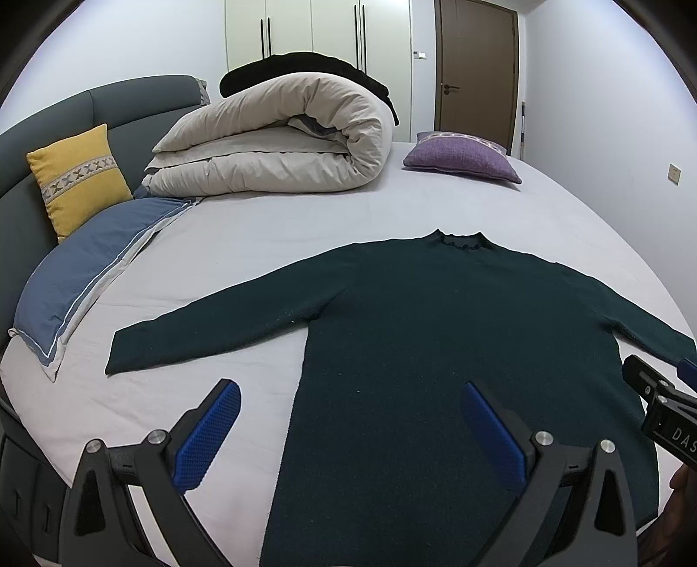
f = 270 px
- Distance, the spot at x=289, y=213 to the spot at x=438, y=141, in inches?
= 23.9
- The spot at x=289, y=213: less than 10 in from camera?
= no
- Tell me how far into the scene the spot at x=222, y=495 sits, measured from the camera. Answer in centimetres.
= 17.8
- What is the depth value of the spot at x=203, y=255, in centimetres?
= 48.3
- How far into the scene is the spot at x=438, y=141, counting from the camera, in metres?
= 0.782
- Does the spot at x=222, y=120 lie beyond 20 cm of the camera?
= yes
